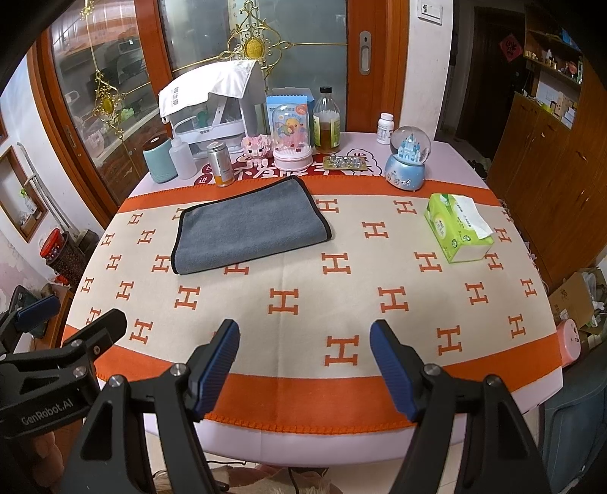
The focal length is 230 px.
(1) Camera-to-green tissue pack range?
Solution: 0.350 metres
